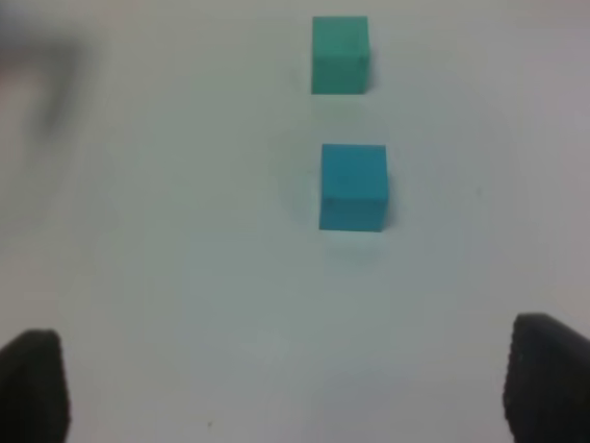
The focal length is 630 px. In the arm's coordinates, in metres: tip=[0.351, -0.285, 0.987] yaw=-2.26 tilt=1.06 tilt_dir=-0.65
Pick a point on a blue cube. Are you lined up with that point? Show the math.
Blue cube: at (353, 186)
Where the gripper would land if it went straight down: below the picture
Error right in the picture ≈ 0.048 m
Error up in the picture ≈ 0.186 m
Picture right, in the arm's axes = (cos(yaw), sin(yaw)) = (cos(-2.26), sin(-2.26)) = (-0.636, -0.772)
Picture up, in the arm's axes = (-sin(yaw), cos(yaw)) = (0.772, -0.636)
Move = error right * picture right + error up * picture up = 0.048 * (-0.636, -0.772) + 0.186 * (0.772, -0.636) = (0.113, -0.155) m
Goal = tip + move = (0.351, -0.285) + (0.113, -0.155) = (0.464, -0.440) m
Length of the move = sqrt(0.113^2 + (-0.155)^2) = 0.192 m
Lined up (within 0.02 m)? 0.192 >= 0.02, so no
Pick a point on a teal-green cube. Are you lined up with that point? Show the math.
Teal-green cube: at (340, 54)
Where the gripper would land if it went straight down: below the picture
Error right in the picture ≈ 0.052 m
Error up in the picture ≈ 0.299 m
Picture right, in the arm's axes = (cos(yaw), sin(yaw)) = (cos(-2.26), sin(-2.26)) = (-0.636, -0.772)
Picture up, in the arm's axes = (-sin(yaw), cos(yaw)) = (0.772, -0.636)
Move = error right * picture right + error up * picture up = 0.052 * (-0.636, -0.772) + 0.299 * (0.772, -0.636) = (0.198, -0.230) m
Goal = tip + move = (0.351, -0.285) + (0.198, -0.230) = (0.549, -0.515) m
Length of the move = sqrt(0.198^2 + (-0.230)^2) = 0.303 m
Lined up (within 0.02 m)? 0.303 >= 0.02, so no
